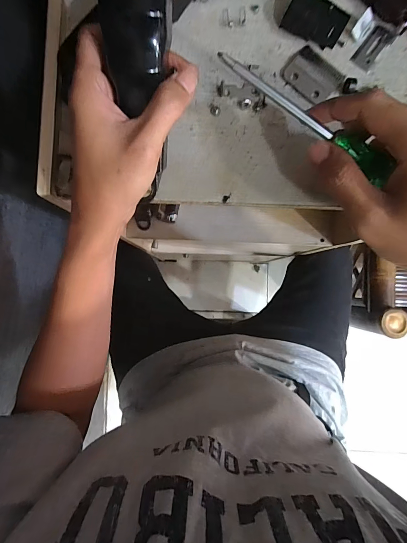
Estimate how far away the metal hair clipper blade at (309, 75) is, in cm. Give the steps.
Edges: (290, 57), (337, 95)
Actual span ≈ 5.5 cm
Span in pixels = √((337 − 290)² + (95 − 57)²) = 60 px
Focal length ≈ 300 px
Depth = focal length × actual span ÷ span in pixels = 300 × 5.5 ÷ 60 = 27.5 cm
